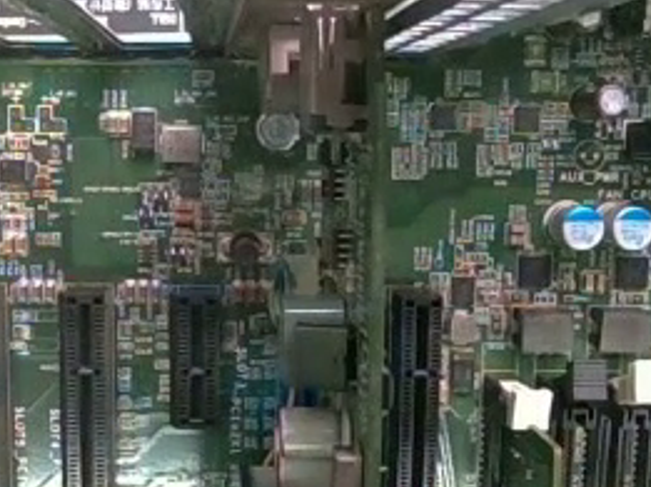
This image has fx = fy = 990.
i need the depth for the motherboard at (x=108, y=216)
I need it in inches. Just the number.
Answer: 7.2
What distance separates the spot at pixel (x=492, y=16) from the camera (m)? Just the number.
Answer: 0.116
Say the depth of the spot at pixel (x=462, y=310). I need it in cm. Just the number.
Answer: 19.0
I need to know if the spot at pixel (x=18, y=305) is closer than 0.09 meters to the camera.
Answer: no
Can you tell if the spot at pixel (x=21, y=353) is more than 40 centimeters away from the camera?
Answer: no
